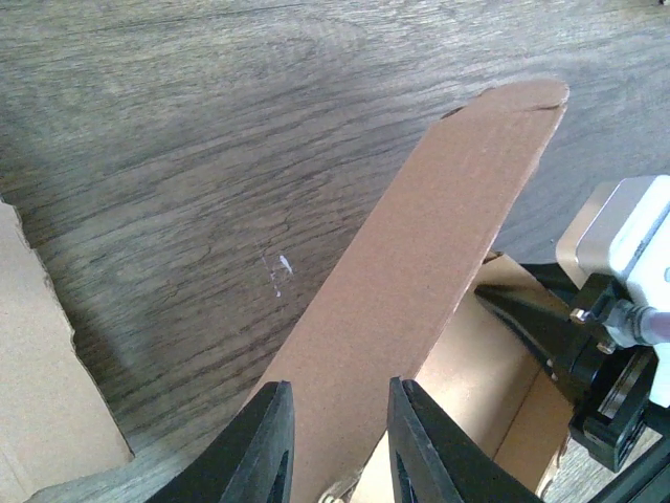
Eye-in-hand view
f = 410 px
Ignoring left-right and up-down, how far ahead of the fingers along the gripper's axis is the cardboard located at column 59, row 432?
approx. 2.2 inches
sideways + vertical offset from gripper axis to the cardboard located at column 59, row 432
left: 4.8 inches, then down: 2.8 inches
